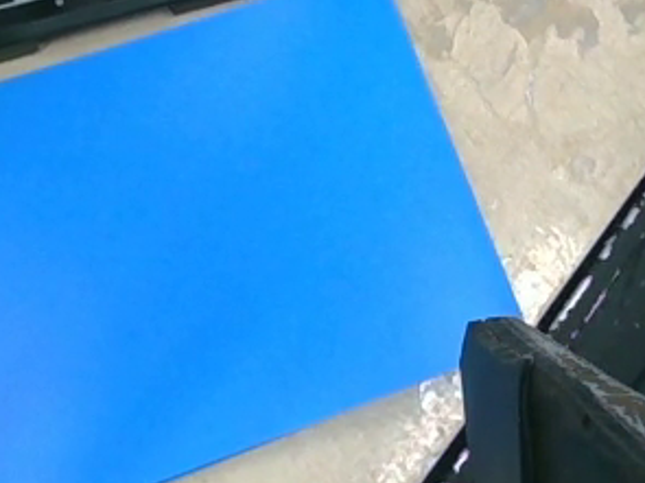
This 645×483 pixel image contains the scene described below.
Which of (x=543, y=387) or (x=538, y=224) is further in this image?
(x=538, y=224)

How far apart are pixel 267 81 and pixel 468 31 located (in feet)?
0.320

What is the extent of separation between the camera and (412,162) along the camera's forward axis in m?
0.368

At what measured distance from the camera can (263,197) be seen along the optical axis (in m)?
0.355

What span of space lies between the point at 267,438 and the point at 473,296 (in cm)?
9.4

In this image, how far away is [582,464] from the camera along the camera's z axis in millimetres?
108

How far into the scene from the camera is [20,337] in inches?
12.97

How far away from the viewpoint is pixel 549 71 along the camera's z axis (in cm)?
40.9

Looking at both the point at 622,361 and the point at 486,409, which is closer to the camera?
the point at 486,409

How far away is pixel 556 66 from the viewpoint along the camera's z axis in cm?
41.0

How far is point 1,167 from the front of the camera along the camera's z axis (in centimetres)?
33.9

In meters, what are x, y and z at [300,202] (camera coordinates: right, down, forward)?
(-0.009, -0.015, 0.357)

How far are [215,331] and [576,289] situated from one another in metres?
0.149

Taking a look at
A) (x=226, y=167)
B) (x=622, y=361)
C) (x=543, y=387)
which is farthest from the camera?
(x=622, y=361)

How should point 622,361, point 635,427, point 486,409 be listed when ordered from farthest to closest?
point 622,361 > point 486,409 > point 635,427

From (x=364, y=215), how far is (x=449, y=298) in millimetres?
45

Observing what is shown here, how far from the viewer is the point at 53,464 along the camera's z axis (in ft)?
1.062

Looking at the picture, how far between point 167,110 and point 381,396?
0.438 feet

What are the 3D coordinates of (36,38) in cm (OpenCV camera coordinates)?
(-10.8, -7.7, 34.4)

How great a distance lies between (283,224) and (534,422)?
236 mm

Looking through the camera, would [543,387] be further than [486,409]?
No

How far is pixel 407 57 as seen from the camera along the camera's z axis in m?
0.373

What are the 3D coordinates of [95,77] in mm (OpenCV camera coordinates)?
(-87, -63, 351)
